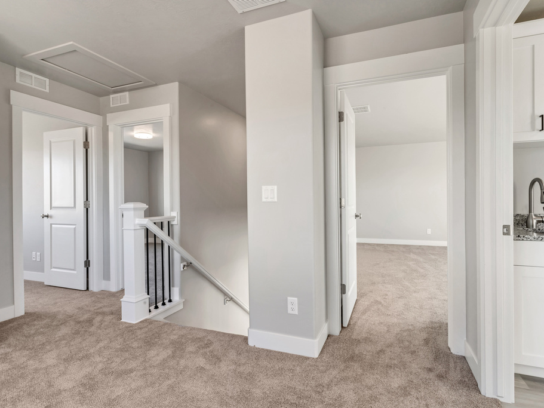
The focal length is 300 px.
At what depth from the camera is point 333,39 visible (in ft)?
7.94

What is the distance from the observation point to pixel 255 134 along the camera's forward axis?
87.8 inches

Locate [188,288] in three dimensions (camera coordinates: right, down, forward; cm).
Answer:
(-95, 98, 353)

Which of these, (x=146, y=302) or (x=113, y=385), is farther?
(x=146, y=302)

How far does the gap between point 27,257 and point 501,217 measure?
537cm

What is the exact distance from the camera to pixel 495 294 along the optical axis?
1.60m

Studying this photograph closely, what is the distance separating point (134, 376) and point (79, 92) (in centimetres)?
319

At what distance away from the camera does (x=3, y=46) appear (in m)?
2.58

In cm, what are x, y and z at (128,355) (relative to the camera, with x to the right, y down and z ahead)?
(-98, 103, 211)

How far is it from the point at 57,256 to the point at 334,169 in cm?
367

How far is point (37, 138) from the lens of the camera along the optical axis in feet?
14.0

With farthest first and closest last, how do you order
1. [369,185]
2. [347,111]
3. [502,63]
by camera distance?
1. [369,185]
2. [347,111]
3. [502,63]

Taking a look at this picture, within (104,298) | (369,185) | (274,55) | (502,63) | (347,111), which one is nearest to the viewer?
(502,63)

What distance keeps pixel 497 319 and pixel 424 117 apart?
13.8ft

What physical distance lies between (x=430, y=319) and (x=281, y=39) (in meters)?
2.62

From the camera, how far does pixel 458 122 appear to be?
2.06m

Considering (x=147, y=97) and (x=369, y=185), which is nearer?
(x=147, y=97)

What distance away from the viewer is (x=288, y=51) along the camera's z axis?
6.98 ft

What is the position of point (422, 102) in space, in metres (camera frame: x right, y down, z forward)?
(2.15, -1.45, 4.27)

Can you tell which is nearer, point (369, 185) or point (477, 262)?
point (477, 262)

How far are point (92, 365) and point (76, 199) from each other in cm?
247

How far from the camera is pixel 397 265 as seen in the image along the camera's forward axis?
4.93m

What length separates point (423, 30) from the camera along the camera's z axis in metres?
2.17
